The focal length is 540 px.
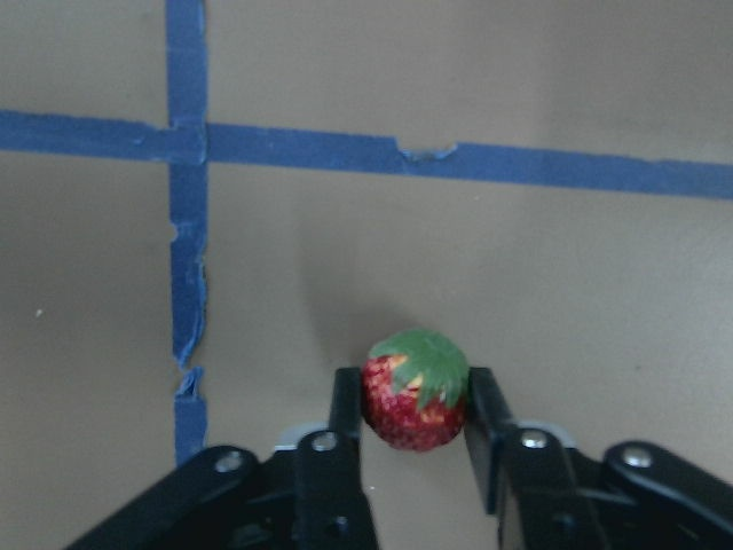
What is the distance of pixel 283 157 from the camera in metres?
0.140

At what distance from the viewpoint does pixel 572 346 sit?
6.40 inches

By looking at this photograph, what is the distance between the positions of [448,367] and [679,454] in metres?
0.097

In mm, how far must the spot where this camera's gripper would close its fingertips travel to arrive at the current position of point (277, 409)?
41

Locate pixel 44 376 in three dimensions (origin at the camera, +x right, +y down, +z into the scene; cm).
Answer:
(-9.5, 2.9, 15.2)

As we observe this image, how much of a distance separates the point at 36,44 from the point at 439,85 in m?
0.098

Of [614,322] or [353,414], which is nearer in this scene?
[353,414]

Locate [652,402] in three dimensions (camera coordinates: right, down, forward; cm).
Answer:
(8.8, 4.1, 17.1)

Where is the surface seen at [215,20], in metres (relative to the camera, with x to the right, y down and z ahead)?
(-0.039, -0.061, 0.129)

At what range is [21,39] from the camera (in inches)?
5.01

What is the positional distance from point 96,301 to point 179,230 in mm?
31

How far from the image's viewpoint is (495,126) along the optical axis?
0.465ft

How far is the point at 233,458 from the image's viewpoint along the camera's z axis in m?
0.107

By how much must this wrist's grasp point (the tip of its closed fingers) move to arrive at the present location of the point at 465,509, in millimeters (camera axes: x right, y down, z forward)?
(18, 40, 18)

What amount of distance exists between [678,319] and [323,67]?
0.127 metres

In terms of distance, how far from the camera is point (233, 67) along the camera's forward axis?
0.435 feet

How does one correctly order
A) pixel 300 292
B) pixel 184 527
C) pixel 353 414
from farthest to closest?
pixel 300 292
pixel 353 414
pixel 184 527

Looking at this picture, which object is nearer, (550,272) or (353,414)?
(353,414)

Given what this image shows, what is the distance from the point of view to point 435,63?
13.6cm

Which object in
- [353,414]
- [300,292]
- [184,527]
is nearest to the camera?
[184,527]

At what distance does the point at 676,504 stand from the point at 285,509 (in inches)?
2.62

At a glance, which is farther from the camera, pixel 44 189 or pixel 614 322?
pixel 614 322

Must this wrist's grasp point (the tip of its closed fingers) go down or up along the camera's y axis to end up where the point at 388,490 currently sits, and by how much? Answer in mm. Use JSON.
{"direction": "down", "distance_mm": 32}

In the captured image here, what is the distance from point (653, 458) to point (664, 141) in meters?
0.088

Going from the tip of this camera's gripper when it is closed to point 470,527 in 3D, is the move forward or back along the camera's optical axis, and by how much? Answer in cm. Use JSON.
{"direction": "forward", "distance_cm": 2.1}

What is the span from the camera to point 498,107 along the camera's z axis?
0.460 feet

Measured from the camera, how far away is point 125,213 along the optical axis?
0.141m
